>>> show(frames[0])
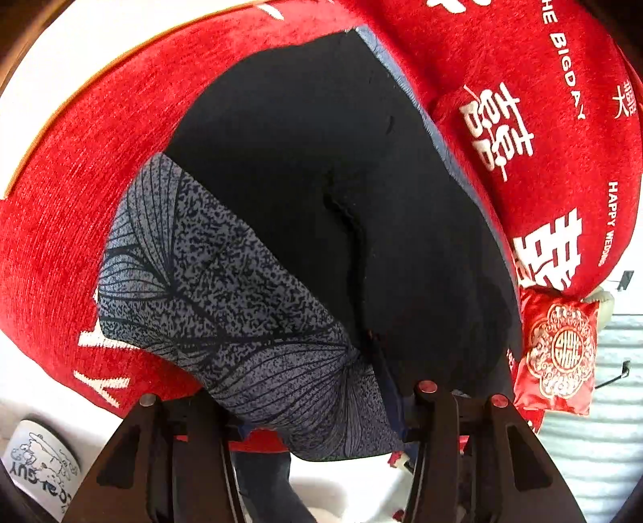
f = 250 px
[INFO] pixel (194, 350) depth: 6.4 cm
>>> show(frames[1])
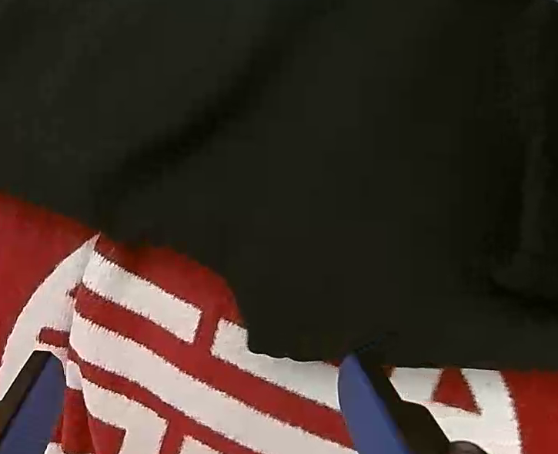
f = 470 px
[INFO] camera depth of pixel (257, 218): 16.3 cm
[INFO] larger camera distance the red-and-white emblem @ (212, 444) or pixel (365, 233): the red-and-white emblem @ (212, 444)
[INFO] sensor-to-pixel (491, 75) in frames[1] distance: 15.5 cm
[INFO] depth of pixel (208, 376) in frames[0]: 6.5 cm
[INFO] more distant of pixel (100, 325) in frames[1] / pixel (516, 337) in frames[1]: pixel (100, 325) in frames[1]
